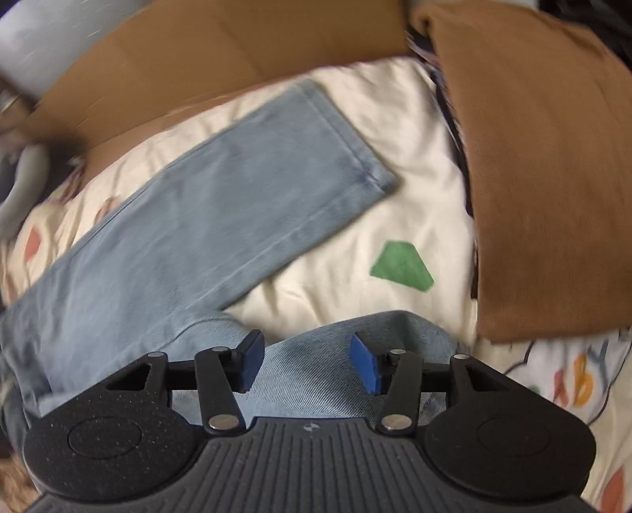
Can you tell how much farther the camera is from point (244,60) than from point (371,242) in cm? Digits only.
8.0
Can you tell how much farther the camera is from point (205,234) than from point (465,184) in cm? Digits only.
7.4
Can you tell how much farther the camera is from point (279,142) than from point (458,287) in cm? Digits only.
9.4
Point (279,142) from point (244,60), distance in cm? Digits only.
16.8
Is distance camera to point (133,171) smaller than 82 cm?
Yep
